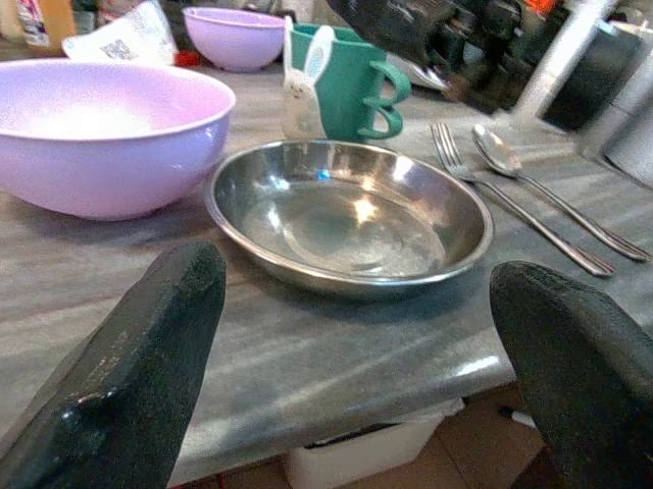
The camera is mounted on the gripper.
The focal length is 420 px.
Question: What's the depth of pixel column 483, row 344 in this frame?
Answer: Maybe 19.4 centimetres.

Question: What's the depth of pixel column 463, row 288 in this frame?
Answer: Maybe 22.5 centimetres.

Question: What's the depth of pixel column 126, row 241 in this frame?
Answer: Maybe 22.1 centimetres.

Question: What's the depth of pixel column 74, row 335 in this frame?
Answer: Maybe 16.9 centimetres.

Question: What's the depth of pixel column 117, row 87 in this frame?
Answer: Maybe 27.7 centimetres.

